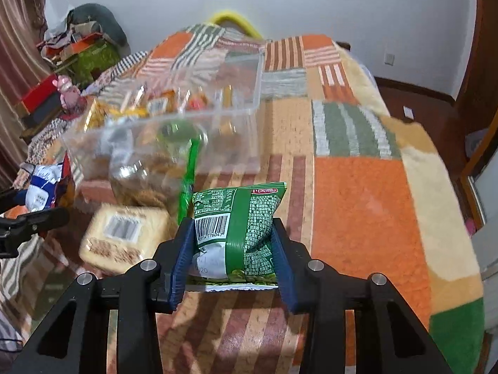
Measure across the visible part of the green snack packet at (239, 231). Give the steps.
Physical size ≈ 3.9 cm
Endpoints: (195, 229), (270, 233)
Size in the image = sqrt((270 - 195)^2 + (233 - 229)^2) = 75 px
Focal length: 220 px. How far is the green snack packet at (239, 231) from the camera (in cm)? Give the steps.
Distance from the camera = focal length * physical size / size in the image = 220 * 3.9 / 75 = 11.4 cm
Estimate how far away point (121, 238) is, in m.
0.14
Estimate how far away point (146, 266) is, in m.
0.07
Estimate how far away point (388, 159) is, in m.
0.18
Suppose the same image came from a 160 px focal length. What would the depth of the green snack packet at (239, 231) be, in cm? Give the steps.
Distance from the camera = focal length * physical size / size in the image = 160 * 3.9 / 75 = 8.3 cm
